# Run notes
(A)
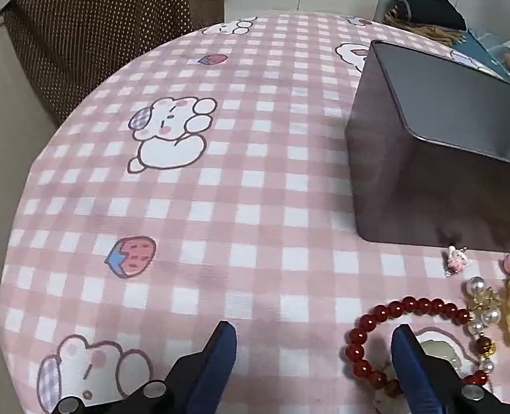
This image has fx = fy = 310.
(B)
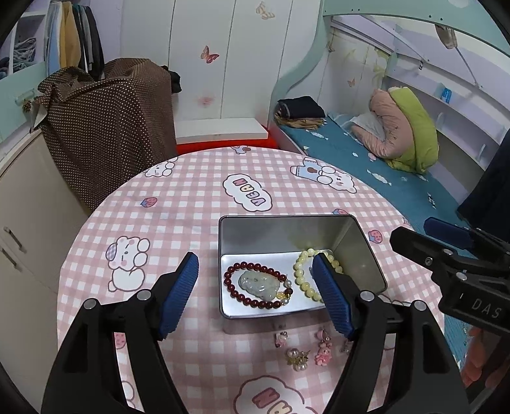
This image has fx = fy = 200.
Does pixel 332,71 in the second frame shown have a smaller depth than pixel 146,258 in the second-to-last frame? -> no
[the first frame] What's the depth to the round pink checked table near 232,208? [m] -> 0.161 m
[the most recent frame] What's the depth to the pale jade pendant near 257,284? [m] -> 0.198 m
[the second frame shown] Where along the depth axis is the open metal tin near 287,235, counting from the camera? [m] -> 0.212 m
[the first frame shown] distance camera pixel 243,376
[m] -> 0.111 m
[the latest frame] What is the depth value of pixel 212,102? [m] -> 1.276 m
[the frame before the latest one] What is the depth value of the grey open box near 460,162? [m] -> 0.100 m
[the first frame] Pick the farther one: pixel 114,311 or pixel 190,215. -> pixel 190,215
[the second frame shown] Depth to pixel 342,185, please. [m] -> 0.359 m
